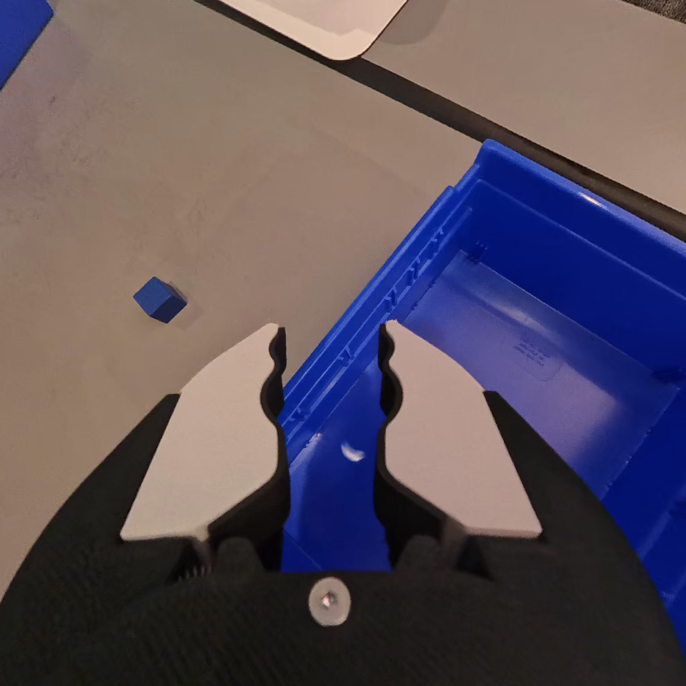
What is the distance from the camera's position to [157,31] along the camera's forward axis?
387 millimetres

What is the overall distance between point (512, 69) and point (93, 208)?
0.410m

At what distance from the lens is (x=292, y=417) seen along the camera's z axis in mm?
216

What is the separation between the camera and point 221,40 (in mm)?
375

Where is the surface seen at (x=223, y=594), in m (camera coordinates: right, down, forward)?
(-0.017, 0.035, 0.050)

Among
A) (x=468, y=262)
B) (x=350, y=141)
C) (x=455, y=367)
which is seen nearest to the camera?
(x=455, y=367)

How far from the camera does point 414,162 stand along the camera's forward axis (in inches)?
12.73

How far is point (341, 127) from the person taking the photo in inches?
13.34

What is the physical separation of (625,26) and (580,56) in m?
0.046

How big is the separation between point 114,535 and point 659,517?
10.65 inches

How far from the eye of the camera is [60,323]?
1.089 ft

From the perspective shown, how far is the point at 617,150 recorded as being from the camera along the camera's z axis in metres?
0.305

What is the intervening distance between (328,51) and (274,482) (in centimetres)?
41.6

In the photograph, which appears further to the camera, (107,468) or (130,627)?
(107,468)

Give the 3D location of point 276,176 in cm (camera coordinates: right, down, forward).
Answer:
(-6.2, -15.3, 33.7)

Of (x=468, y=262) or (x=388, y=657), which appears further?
(x=468, y=262)

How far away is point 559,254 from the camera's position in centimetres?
23.4

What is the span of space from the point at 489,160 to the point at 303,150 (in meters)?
0.191

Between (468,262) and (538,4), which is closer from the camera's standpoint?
(468,262)

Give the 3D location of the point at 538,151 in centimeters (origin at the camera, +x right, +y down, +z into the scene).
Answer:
(16.3, -16.1, 31.3)

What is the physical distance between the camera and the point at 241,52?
0.369 metres

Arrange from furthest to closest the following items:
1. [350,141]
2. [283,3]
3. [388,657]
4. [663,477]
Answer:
1. [283,3]
2. [350,141]
3. [663,477]
4. [388,657]

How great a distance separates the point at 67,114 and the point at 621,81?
528 mm
